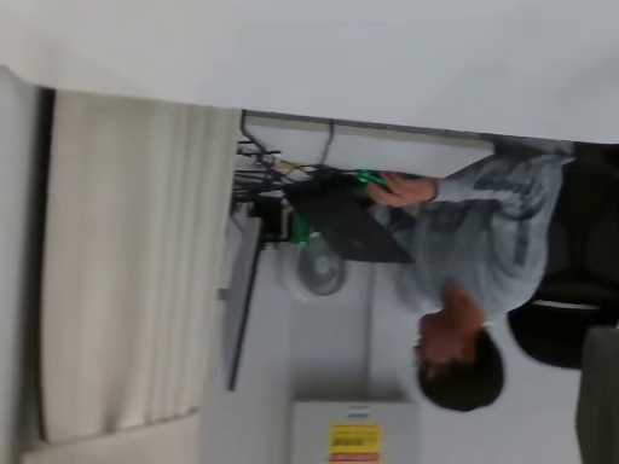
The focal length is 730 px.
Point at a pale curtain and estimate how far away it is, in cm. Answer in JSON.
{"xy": [122, 260], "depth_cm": 73.7}
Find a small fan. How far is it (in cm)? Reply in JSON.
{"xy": [317, 273], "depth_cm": 291.8}
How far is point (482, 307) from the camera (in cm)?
189.2
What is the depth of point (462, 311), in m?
1.918
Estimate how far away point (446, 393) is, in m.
1.926
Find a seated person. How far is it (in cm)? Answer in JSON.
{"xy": [484, 260], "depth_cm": 186.2}
